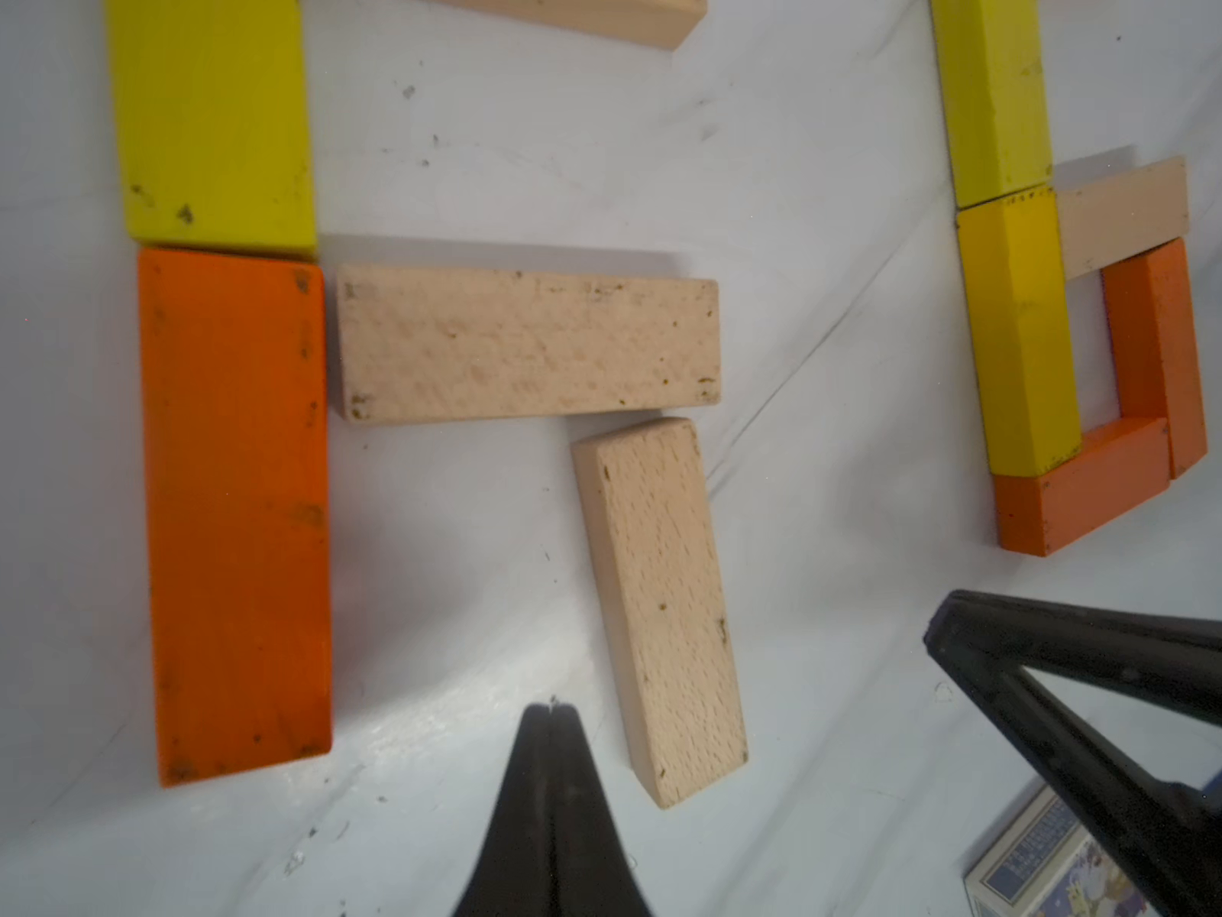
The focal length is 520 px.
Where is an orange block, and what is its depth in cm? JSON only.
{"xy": [233, 358], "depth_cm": 9.1}
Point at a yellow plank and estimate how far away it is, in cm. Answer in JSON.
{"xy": [987, 33], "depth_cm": 15.5}
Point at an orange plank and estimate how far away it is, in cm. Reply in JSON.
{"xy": [1145, 284], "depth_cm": 19.8}
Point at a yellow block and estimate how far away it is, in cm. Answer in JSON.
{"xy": [208, 59], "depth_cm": 8.6}
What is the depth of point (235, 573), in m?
0.093
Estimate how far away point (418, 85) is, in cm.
11.1
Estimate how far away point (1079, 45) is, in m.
0.194
